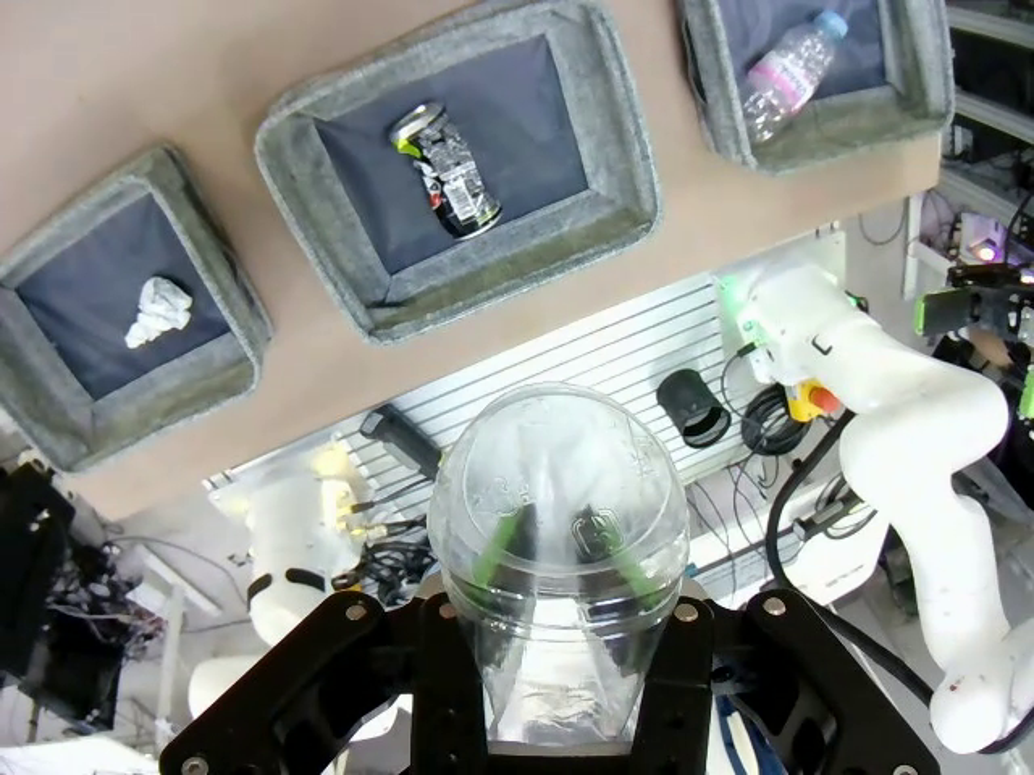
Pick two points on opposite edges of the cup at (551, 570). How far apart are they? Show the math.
Real span: about 4.7 cm
Edge pixels: (450, 598), (687, 533)
Apparent span = sqrt((687 - 450)^2 + (598 - 533)^2) = 246 px
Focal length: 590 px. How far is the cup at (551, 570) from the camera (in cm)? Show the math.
Depth = focal length * real span / apparent span = 590 * 4.7 / 246 = 11.3 cm
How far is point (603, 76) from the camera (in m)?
0.436
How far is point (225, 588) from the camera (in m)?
1.985
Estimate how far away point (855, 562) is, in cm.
126.7
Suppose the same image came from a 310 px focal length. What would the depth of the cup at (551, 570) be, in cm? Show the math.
Depth = focal length * real span / apparent span = 310 * 4.7 / 246 = 5.9 cm
